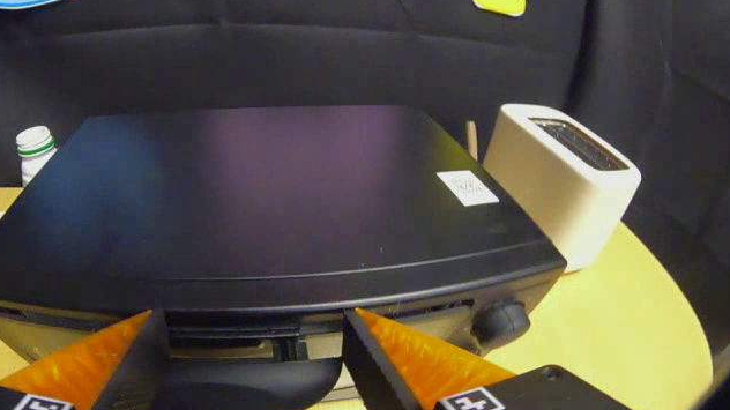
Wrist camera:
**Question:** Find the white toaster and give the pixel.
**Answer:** x=565, y=180

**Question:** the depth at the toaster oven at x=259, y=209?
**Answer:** 202 mm

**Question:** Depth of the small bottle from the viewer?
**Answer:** 240 mm

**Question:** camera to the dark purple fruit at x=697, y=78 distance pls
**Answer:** This image doesn't seem to have a dark purple fruit in it.

